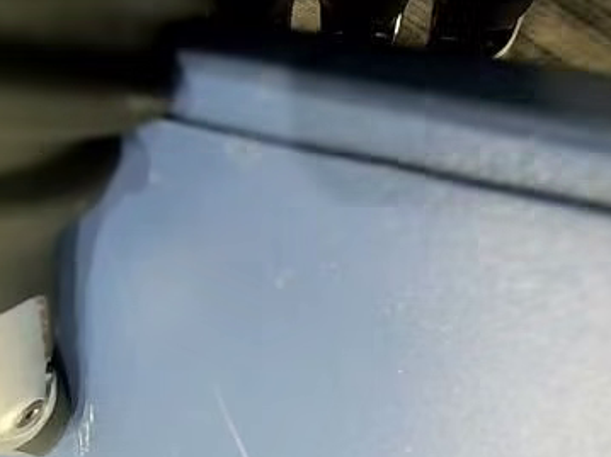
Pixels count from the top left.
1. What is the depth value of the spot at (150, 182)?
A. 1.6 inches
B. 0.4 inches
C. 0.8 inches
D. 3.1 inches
D
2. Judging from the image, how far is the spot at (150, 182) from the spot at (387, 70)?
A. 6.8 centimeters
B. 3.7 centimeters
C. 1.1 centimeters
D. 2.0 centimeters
B
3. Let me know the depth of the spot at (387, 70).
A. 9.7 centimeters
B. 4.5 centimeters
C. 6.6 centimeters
C
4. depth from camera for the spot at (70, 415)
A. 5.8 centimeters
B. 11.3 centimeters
B
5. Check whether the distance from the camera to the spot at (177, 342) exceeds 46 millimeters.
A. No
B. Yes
B
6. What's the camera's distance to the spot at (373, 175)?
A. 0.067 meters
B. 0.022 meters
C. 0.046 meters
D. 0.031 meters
A
